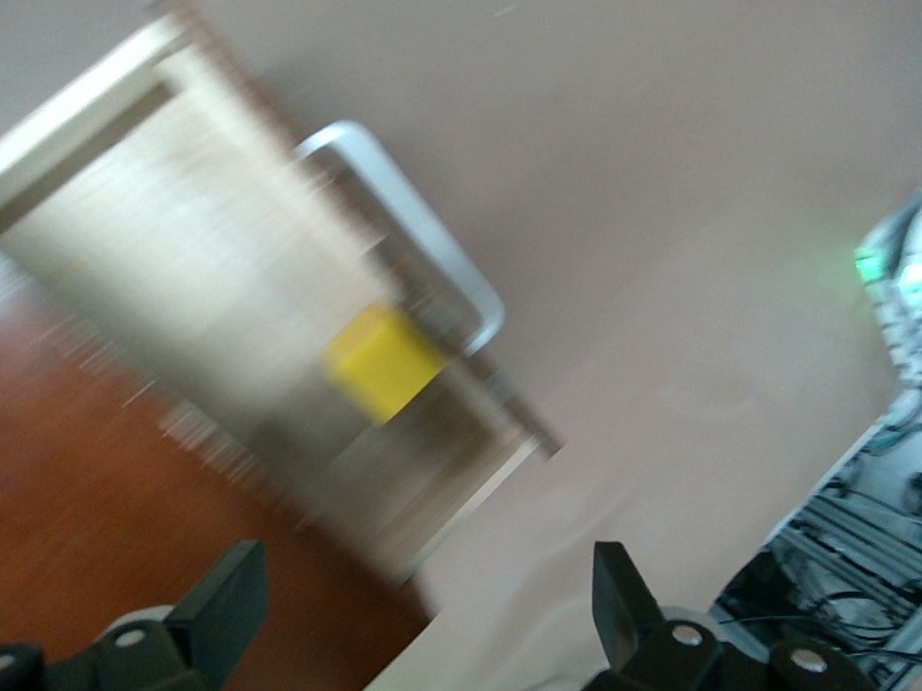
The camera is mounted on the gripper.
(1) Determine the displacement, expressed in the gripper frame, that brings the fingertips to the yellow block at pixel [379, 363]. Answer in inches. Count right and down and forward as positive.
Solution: -1.8, -1.5, 7.8
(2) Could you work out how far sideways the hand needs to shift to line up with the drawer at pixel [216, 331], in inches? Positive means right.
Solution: -6.0
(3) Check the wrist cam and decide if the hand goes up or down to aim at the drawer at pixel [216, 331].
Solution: up
